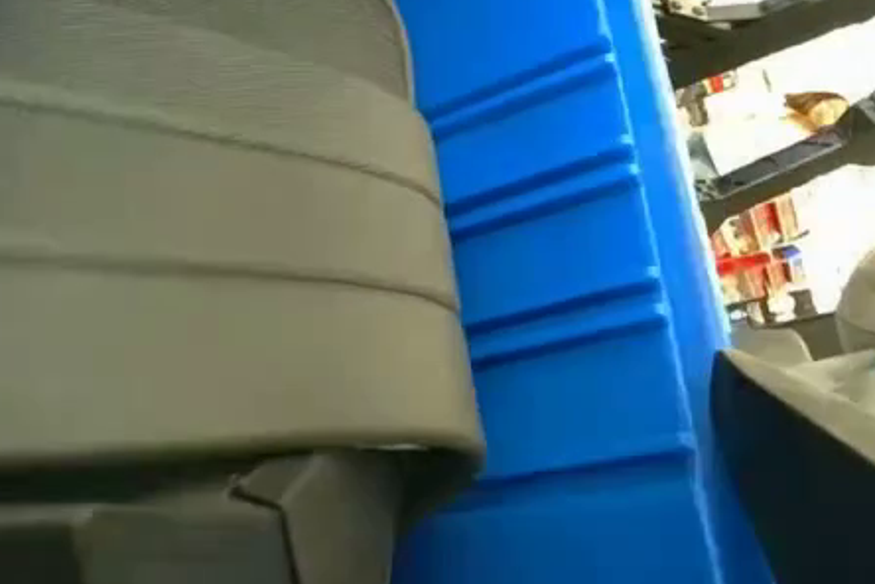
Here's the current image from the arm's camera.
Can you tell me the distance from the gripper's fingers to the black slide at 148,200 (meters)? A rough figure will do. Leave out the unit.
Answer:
0.07
